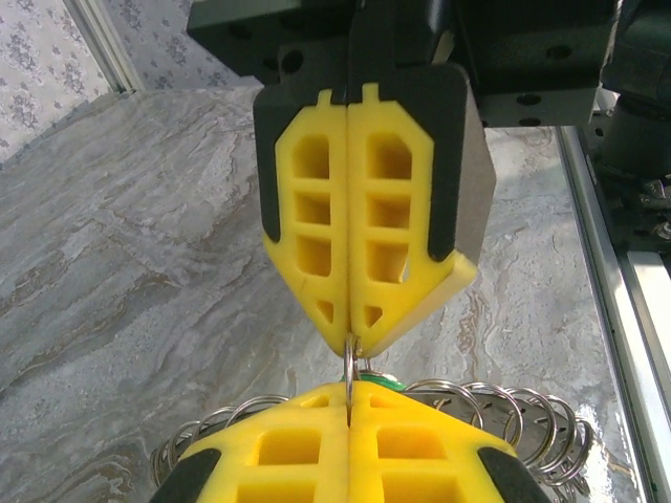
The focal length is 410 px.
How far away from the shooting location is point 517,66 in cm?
10.7

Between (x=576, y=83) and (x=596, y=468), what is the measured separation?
0.20 metres

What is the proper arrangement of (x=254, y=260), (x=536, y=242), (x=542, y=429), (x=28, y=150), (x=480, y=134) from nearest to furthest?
(x=480, y=134)
(x=542, y=429)
(x=536, y=242)
(x=254, y=260)
(x=28, y=150)

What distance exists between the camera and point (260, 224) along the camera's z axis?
1.298 ft

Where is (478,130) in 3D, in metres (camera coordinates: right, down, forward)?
(0.030, -0.027, 0.090)

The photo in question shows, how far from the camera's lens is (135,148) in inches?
21.57

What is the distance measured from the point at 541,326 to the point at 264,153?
24.4 centimetres

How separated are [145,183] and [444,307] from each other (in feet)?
1.22

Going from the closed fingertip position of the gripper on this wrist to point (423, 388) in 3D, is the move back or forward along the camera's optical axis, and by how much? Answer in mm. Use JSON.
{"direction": "forward", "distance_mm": 156}

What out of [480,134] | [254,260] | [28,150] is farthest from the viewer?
[28,150]

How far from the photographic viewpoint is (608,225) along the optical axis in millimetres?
326

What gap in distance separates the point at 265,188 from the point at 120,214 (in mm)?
407

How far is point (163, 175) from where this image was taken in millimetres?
487

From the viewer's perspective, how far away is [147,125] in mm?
594

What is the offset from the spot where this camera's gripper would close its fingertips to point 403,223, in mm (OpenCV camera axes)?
(13, -42, 4)

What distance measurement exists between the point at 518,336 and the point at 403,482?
0.24 meters

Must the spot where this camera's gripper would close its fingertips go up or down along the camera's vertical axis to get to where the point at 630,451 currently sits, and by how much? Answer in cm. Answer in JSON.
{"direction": "down", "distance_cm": 7.1}

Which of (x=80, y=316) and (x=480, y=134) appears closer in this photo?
(x=480, y=134)

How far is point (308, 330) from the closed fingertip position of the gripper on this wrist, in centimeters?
21.1

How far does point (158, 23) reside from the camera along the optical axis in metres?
0.69

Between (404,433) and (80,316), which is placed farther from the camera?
(80,316)

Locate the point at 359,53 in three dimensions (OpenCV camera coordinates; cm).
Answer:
(0.4, -4.2, 8.7)

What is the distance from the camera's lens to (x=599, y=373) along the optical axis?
0.814ft

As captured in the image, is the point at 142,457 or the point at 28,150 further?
the point at 28,150

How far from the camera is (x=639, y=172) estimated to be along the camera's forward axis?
339 mm

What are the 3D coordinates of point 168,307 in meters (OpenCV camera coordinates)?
(-0.142, 0.046, 0.338)

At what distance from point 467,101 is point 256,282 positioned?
286mm
